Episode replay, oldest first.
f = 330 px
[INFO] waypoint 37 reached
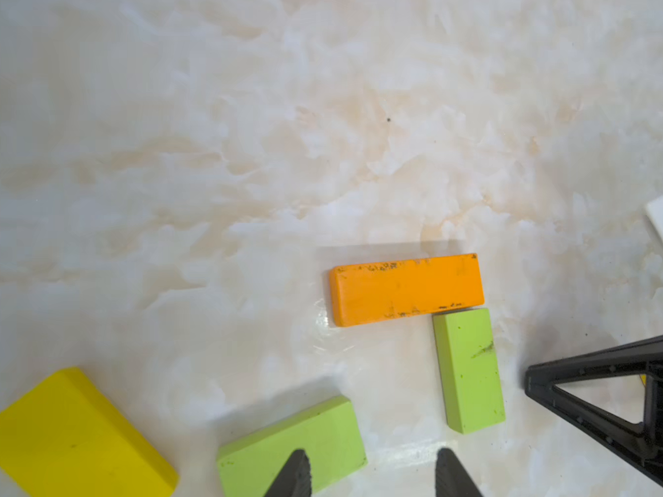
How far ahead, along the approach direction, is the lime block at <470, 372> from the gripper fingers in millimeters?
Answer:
Roughly 78 mm.
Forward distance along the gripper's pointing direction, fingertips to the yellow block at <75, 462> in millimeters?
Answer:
Roughly 16 mm.
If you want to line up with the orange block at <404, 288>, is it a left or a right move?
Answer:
Right.
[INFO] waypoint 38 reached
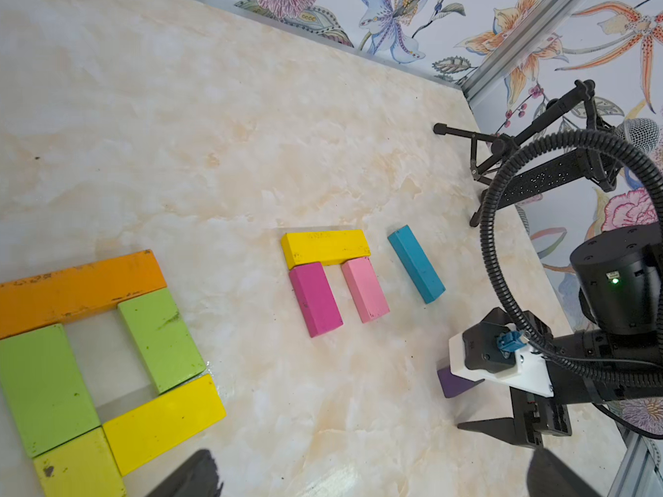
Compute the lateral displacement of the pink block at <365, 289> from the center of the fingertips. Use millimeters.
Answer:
9 mm left.
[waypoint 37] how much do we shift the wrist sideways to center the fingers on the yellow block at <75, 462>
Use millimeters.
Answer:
108 mm left.
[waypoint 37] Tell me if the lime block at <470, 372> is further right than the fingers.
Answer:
Yes.
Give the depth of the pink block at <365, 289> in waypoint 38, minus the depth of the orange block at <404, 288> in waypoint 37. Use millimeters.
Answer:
156 mm.
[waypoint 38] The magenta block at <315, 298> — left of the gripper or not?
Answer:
Yes.
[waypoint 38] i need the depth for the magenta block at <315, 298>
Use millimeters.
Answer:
Roughly 293 mm.
